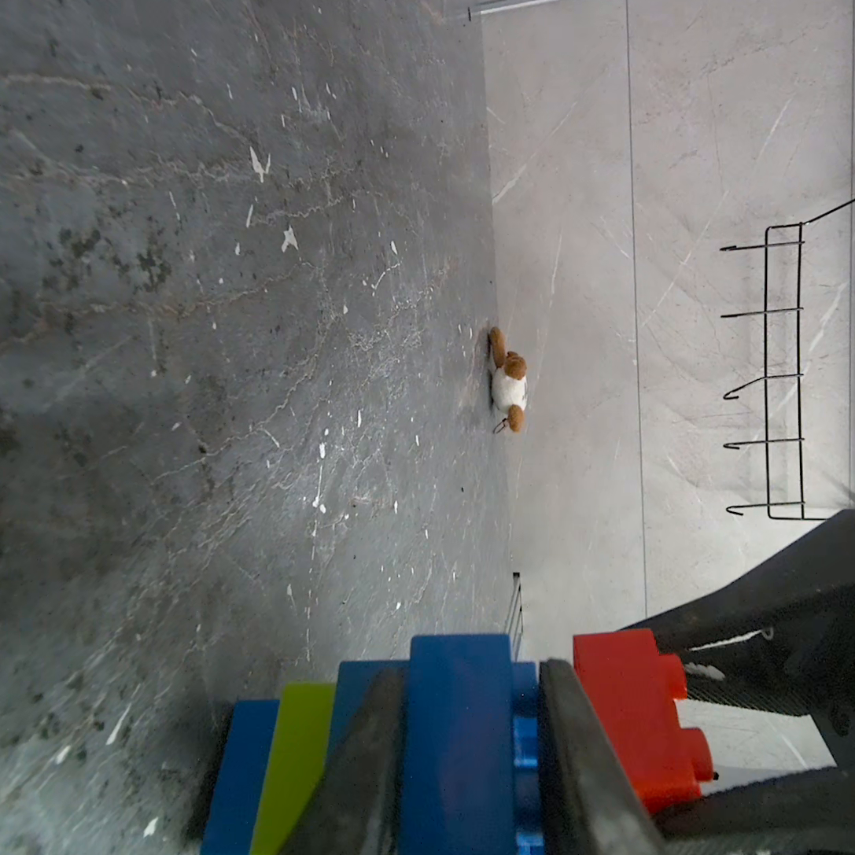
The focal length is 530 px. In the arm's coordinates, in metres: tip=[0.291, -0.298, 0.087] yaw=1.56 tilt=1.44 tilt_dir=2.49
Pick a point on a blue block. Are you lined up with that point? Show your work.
Blue block: pixel (250, 735)
Going straight down, the gripper lands at: (471, 701)
Offset right in the picture ≈ 0.039 m (measured parallel to the ground, though from here the point appears left of the landing spot)
Offset up in the picture ≈ -0.010 m
Picture right, in the arm's axes = (cos(yaw), sin(yaw)) = (cos(1.56), sin(1.56)) = (0.011, 1.000)
Picture up, in the arm's axes = (-sin(yaw), cos(yaw)) = (-1.000, 0.011)
Move = offset right × picture right + offset up × picture up = 0.039 × (0.011, 1.000) + (-0.010) × (-1.000, 0.011) = (0.010, 0.039) m
Target = tip + move = (0.291, -0.298) + (0.010, 0.039) = (0.301, -0.259) m
Distance to move = √(0.010² + 0.039²) = 0.040 m
Lined up (within 0.02 m)? 0.040 ≥ 0.02, so no
